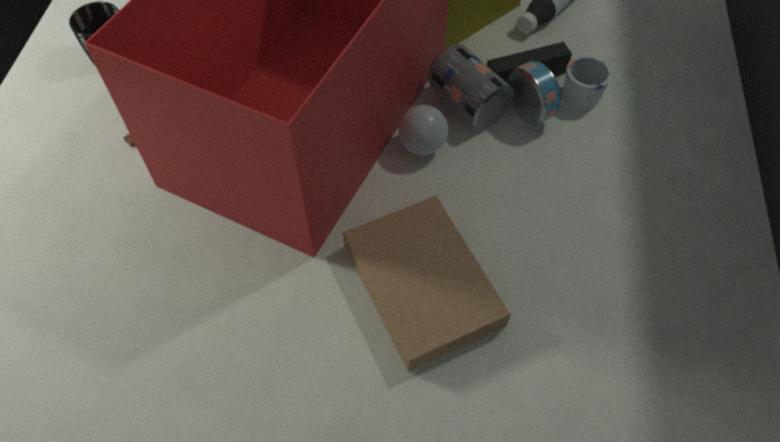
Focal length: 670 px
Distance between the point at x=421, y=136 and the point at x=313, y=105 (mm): 250
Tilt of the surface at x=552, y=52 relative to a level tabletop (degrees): 1
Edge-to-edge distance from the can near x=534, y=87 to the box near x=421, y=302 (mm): 195
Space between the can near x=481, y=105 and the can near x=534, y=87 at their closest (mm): 7
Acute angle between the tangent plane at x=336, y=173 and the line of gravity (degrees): 0
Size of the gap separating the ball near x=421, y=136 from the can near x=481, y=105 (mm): 32
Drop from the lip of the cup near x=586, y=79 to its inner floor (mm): 45
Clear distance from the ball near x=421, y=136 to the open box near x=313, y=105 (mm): 12
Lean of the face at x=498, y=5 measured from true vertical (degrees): 0
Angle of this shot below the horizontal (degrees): 57
